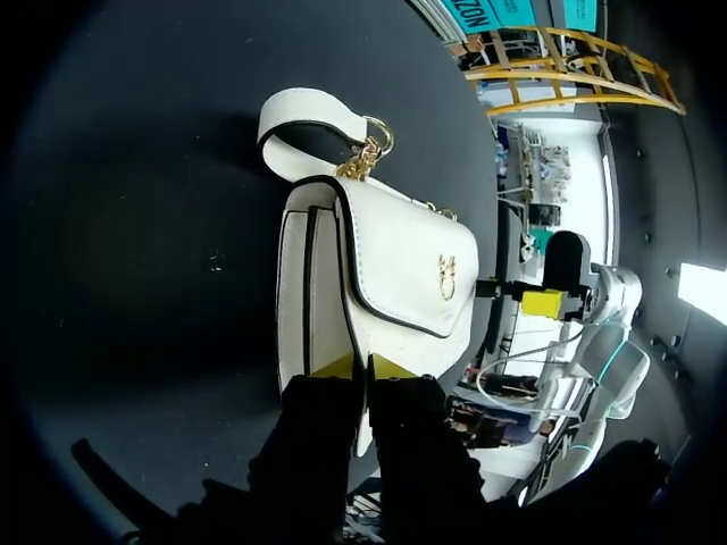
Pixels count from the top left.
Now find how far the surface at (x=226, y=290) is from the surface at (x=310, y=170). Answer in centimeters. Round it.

Around 8 centimeters

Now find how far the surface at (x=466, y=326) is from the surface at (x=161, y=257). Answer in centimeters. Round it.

Around 26 centimeters

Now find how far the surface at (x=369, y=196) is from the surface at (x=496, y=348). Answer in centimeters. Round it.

Around 119 centimeters

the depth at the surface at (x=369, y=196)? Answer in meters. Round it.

Around 0.11 meters

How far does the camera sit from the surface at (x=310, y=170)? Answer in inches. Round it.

Around 5 inches

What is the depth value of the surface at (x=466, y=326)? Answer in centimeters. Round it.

Around 24 centimeters

